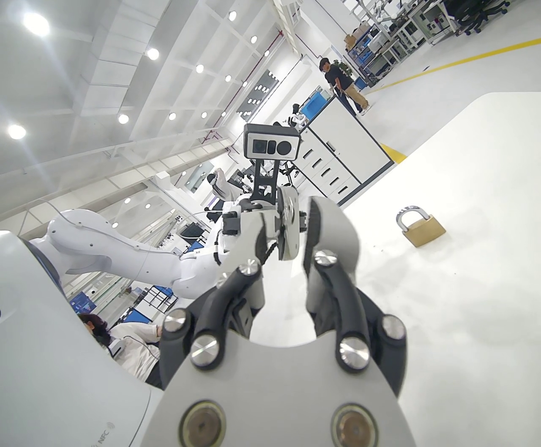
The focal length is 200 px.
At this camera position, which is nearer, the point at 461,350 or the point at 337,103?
the point at 461,350

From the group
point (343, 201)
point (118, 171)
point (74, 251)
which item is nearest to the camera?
point (74, 251)

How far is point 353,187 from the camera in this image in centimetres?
250.0

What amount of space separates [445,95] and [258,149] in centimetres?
304.6

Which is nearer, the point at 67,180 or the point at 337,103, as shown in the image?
the point at 337,103

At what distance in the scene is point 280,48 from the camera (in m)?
5.67

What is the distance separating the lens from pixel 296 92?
5.76m

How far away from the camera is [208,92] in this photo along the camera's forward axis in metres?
5.16

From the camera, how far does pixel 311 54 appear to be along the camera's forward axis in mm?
5639

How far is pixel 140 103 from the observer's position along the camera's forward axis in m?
3.83

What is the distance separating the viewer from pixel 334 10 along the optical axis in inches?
182.33

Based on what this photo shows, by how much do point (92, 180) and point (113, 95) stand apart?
6.532 ft

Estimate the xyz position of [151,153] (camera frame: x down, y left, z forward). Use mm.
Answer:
(-1471, 3343, 5014)

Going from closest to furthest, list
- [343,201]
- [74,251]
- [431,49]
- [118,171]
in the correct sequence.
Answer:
[74,251] → [343,201] → [431,49] → [118,171]

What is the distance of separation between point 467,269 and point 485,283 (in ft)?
0.09

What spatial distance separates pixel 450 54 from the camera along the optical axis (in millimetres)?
2948

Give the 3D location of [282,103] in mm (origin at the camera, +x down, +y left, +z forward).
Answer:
(-3107, -63, 5866)

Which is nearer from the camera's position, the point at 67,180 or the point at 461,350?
the point at 461,350

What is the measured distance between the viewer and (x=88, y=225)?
16.01 inches

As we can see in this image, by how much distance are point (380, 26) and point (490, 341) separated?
6.68 metres

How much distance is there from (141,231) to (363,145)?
19.361ft

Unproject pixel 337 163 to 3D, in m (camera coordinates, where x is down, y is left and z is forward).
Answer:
(-0.552, -0.685, 2.392)

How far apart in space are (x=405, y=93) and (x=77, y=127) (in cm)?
570.6
